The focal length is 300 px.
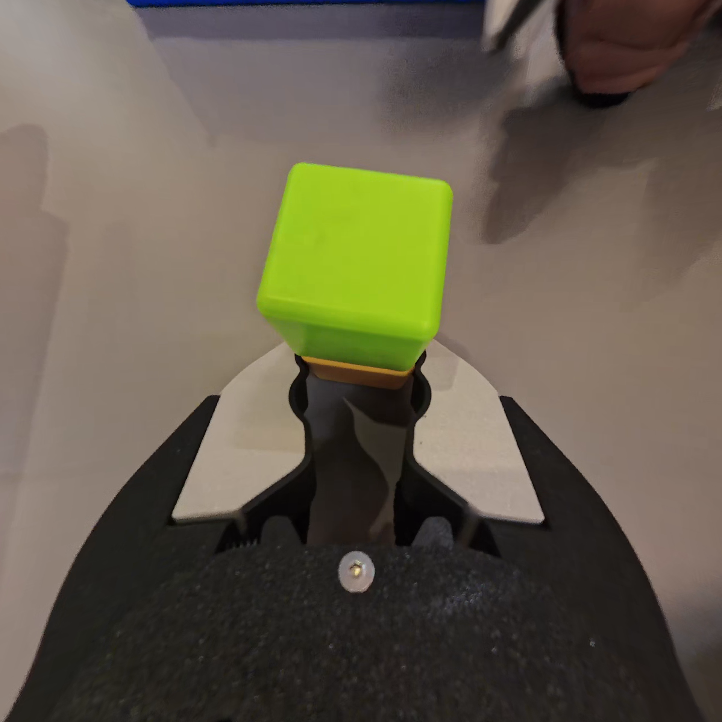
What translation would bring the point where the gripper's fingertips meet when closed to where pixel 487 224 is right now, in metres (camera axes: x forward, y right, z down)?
(0.022, 0.070, -0.065)

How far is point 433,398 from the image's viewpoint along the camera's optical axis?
0.09 m

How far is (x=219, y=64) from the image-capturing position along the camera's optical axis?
196 mm

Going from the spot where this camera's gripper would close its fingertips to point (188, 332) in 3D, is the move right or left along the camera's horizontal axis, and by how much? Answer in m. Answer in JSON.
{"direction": "left", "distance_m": 0.086}

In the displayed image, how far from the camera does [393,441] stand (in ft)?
0.46

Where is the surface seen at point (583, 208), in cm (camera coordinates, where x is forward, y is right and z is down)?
(16.7, 12.2, -8.4)

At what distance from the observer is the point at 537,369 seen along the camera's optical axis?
14.7cm

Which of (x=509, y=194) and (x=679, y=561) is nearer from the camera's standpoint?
(x=679, y=561)

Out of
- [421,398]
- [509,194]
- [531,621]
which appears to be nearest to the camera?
[531,621]

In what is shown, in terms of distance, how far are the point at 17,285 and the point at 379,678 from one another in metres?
0.24

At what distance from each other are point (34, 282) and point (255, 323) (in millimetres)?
122

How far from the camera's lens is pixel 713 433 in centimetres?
13.8

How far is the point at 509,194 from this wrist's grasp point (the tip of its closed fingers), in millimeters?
121

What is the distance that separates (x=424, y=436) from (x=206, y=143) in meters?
0.21

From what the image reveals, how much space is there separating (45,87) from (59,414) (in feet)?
0.70

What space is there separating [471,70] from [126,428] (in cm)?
28.5

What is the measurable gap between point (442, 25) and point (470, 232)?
15.6 cm

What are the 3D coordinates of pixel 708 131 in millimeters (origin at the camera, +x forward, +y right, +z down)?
(177, 203, -134)

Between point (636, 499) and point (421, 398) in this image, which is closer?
point (421, 398)

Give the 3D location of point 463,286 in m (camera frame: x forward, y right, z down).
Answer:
(0.157, 0.053, -0.039)

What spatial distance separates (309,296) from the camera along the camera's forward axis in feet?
0.22

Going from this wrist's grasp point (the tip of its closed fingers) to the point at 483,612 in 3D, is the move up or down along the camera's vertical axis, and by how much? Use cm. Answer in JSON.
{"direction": "down", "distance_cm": 4.7}

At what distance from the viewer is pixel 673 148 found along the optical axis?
6.87 inches

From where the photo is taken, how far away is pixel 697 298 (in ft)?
0.50

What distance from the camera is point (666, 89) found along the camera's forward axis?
0.606 ft

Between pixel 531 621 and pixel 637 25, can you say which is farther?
pixel 637 25

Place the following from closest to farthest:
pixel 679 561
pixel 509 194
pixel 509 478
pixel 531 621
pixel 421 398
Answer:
1. pixel 531 621
2. pixel 509 478
3. pixel 421 398
4. pixel 679 561
5. pixel 509 194
